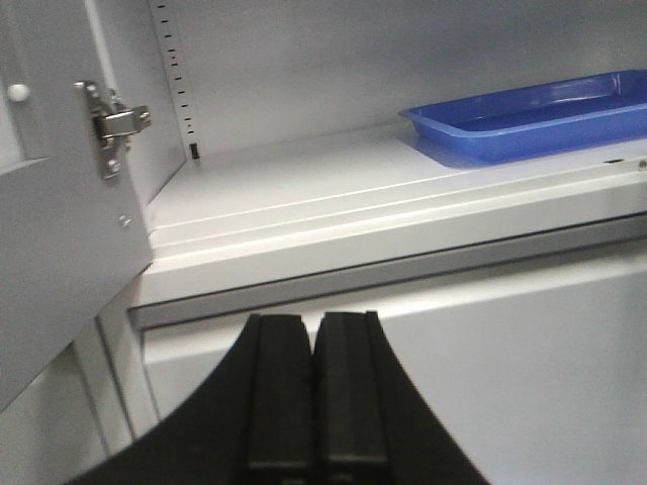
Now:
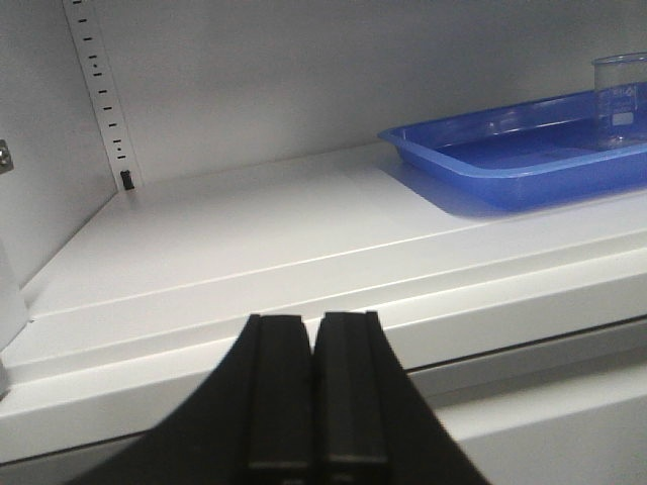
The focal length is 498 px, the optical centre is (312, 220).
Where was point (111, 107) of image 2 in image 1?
[184, 91]
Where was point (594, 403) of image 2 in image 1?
[533, 286]
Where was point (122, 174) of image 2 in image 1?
[191, 146]
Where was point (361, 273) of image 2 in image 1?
[376, 199]
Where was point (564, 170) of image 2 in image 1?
[525, 131]
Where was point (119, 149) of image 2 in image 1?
[189, 125]
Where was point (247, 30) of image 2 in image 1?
[293, 28]
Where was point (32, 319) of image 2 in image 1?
[156, 229]
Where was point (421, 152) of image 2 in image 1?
[428, 123]
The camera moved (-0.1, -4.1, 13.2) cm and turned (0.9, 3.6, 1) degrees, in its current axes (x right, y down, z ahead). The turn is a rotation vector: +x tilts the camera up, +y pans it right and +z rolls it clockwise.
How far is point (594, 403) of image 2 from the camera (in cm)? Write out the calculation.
In image 1: (533, 286)
Lens distortion: small
Corrected for the turn = (533, 286) rotated by (-0.9, -3.6, -1) degrees = (498, 289)
Disparity in y = 289 - 403 = -114 px
Pixels from centre = 289 - 220 = 69 px
Depth = (focal length * move down - pixels from centre * move ahead) / disparity = (498 * (-4.1) - 69 * 13.2) / (-114) = (-2041.8 - 910.8) / (-114) = -2952.6 / (-114) = 25.9 cm
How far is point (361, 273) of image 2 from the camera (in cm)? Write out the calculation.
In image 1: (376, 199)
Lens distortion: small
Corrected for the turn = (376, 199) rotated by (-0.9, -3.6, -1) degrees = (344, 206)
Disparity in y = 206 - 273 = -67 px
Pixels from centre = 206 - 220 = -14 px
Depth = (focal length * move down - pixels from centre * move ahead) / disparity = (498 * (-4.1) - (-14) * 13.2) / (-67) = (-2041.8 - (-184.8)) / (-67) = -1857 / (-67) = 27.7 cm
